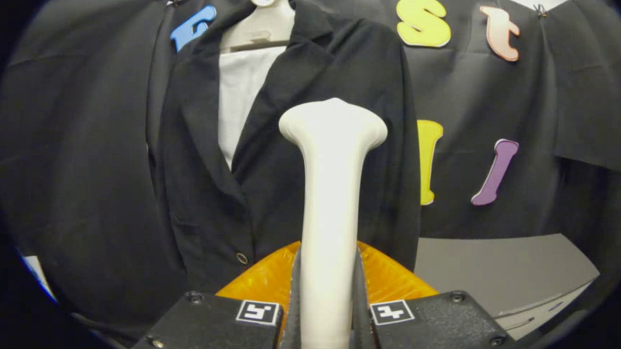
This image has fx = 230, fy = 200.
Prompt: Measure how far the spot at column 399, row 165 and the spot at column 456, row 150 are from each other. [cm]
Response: Around 50.5 centimeters.

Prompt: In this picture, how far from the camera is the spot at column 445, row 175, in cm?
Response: Around 65.6 centimeters.

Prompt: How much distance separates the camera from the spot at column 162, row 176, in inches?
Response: Around 14.1 inches.

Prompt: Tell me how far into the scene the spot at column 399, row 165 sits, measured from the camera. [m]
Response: Around 0.274 meters.

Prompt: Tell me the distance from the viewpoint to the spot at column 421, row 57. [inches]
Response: Around 22.3 inches.

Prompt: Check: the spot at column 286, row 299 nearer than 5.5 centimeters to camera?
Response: No.

